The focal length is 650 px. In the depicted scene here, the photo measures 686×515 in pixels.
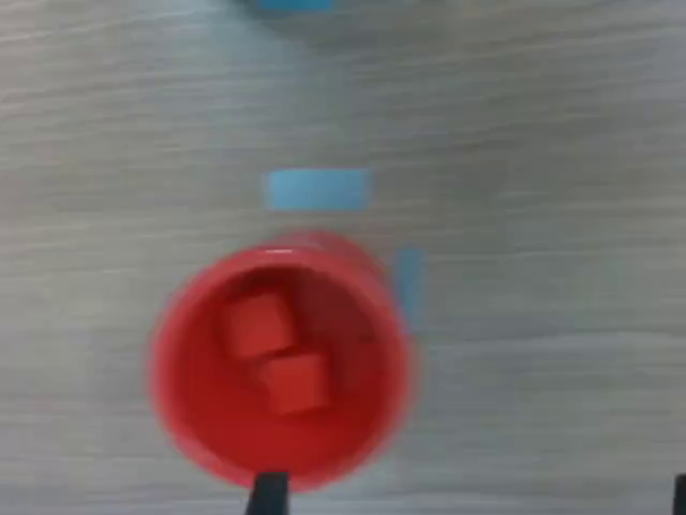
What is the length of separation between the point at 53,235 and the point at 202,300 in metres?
0.113

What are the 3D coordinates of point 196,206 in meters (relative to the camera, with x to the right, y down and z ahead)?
(-0.066, -0.024, 0.298)

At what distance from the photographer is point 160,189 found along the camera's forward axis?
0.297 metres

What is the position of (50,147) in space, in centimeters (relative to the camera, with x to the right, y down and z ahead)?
(-13.0, -5.0, 29.6)

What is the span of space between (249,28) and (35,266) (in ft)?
0.492

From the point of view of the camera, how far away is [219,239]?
0.987 feet

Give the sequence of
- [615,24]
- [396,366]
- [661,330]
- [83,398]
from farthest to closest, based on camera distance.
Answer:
[83,398], [661,330], [615,24], [396,366]

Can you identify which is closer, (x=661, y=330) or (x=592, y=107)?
(x=592, y=107)

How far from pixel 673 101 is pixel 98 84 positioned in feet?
0.792

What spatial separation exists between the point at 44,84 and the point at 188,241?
91mm

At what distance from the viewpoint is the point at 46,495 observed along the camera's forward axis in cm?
34.4

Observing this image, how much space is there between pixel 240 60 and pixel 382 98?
2.44 inches

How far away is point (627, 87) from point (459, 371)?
142 millimetres

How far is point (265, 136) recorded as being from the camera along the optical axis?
0.287m

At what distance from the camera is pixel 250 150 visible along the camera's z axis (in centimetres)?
28.9

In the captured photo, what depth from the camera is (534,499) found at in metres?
0.320

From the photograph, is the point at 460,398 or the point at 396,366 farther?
the point at 460,398

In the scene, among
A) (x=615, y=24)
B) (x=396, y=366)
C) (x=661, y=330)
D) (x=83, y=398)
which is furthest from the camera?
(x=83, y=398)

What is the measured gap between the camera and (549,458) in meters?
0.314

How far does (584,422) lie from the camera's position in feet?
1.011

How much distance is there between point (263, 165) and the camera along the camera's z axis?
290 mm

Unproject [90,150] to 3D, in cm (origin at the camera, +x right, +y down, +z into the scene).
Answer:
(-11.2, -4.9, 29.5)

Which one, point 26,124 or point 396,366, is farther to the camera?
point 26,124
